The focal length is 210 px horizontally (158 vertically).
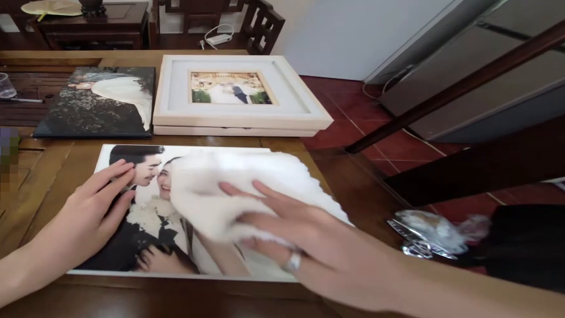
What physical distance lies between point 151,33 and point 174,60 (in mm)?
594

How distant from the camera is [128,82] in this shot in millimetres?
343

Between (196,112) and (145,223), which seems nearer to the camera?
(145,223)

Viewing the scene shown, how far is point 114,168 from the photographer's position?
0.197 metres

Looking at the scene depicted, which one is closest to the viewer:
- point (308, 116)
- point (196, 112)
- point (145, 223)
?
point (145, 223)

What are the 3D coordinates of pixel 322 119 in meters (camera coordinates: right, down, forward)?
(0.053, -0.077, 0.376)

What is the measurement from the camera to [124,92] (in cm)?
31.7

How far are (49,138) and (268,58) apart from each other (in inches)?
19.37

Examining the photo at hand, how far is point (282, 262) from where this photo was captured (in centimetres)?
18.3

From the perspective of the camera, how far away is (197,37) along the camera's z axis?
1.037 metres

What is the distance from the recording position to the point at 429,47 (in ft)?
7.109

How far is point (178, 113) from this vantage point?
0.285m

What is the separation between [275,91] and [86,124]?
13.41 inches

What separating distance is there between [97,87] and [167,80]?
0.524 ft

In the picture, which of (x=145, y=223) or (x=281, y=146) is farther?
(x=281, y=146)

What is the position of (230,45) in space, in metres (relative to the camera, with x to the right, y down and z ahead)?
(-0.228, -0.827, 1.131)

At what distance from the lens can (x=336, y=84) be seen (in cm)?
242.8

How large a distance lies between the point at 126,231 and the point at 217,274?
4.06 inches

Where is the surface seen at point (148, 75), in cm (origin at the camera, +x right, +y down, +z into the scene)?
(-25.8, -24.6, 38.1)

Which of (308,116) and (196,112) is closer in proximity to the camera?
(196,112)

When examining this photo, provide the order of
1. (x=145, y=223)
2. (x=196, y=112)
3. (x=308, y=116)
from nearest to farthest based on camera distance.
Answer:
(x=145, y=223) → (x=196, y=112) → (x=308, y=116)

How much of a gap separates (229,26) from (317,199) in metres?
1.333

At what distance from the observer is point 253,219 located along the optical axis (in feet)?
0.613
